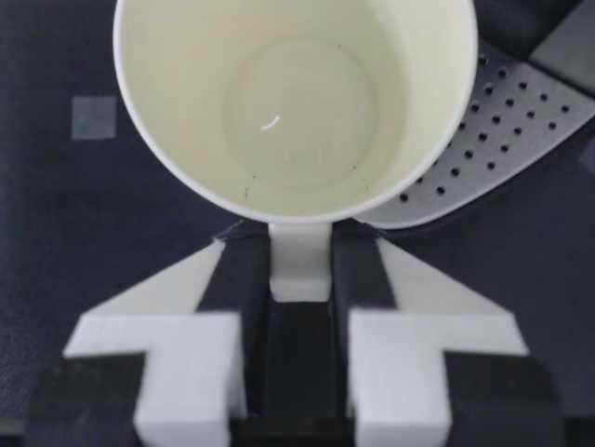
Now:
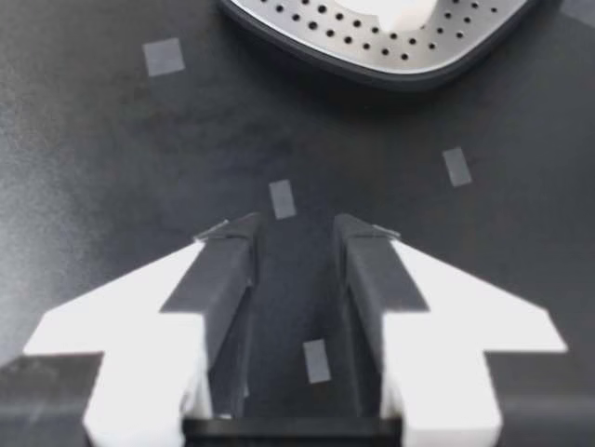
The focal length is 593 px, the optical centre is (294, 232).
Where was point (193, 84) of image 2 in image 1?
[120, 161]
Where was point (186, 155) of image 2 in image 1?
[93, 249]
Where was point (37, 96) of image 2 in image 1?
out of view
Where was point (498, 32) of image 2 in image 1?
[489, 194]
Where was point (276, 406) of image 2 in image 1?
out of view
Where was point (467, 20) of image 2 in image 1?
[455, 169]
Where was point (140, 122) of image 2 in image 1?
[48, 196]
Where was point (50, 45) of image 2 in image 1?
out of view
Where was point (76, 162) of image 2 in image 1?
out of view
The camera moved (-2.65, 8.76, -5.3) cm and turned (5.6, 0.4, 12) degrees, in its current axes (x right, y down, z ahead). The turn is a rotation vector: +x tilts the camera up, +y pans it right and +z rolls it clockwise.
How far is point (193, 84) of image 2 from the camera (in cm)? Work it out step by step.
Same point in image 1: (120, 161)
Lens distortion: small
Without the rotation = (120, 161) rotated by (-5.6, -0.4, -12) degrees = (111, 257)
Shift in y = 257 - 84 = 173 px
Pixels from centre = 257 - 232 = 25 px
Depth = (focal length · move down - pixels from centre · move ahead) / shift = (593 · 8.76 - 25 · (-5.3)) / 173 = (5194.68 - (-132.5)) / 173 = 5327.18 / 173 = 30.8 cm
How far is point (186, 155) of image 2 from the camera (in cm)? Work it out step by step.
Same point in image 1: (93, 249)
Lens distortion: small
Without the rotation = (93, 249) rotated by (-5.6, -0.4, -12) degrees = (100, 350)
Shift in y = 350 - 155 = 195 px
Pixels from centre = 350 - 232 = 118 px
Depth = (focal length · move down - pixels from centre · move ahead) / shift = (593 · 8.76 - 118 · (-5.3)) / 195 = (5194.68 - (-625.4)) / 195 = 5820.08 / 195 = 29.8 cm
